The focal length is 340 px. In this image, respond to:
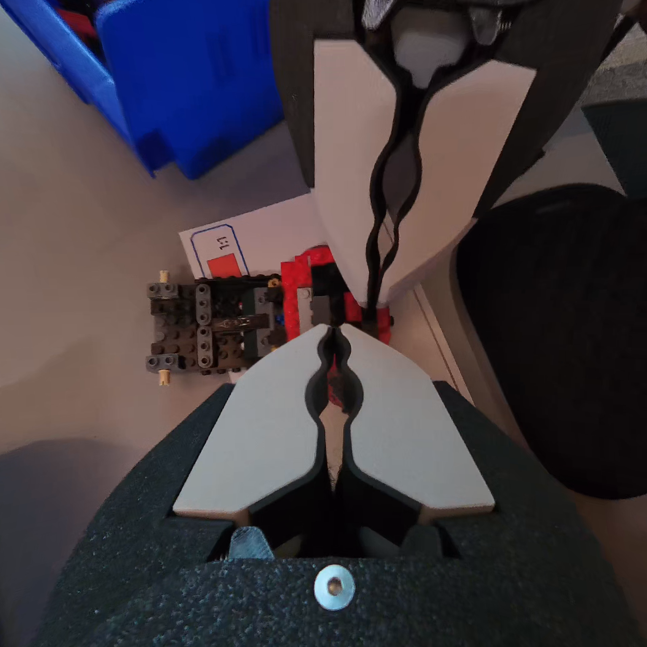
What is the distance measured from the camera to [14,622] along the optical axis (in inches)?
6.39

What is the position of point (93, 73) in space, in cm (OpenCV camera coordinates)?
(-11.2, -12.1, 18.2)

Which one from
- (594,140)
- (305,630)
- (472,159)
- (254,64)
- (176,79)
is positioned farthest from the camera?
(594,140)

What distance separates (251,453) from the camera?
0.243 feet

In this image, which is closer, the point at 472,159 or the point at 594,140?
the point at 472,159

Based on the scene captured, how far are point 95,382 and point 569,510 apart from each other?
220 mm

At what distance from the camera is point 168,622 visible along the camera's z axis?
44mm

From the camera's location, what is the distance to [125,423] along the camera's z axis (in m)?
0.189

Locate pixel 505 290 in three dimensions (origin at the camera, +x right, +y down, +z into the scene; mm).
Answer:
(106, -18, 194)

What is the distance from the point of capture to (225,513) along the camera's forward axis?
62 mm

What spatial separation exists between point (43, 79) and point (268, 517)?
317 mm

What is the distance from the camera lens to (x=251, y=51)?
0.179 m

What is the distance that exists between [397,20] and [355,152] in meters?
0.038

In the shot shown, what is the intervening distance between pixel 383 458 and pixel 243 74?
7.89 inches

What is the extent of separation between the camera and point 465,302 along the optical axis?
209 millimetres

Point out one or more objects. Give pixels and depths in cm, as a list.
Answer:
- printed sheet (250,235): 21.8 cm
- lego car (281,323): 19.1 cm

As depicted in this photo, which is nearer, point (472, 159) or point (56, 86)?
point (472, 159)

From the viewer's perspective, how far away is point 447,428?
7.8 cm
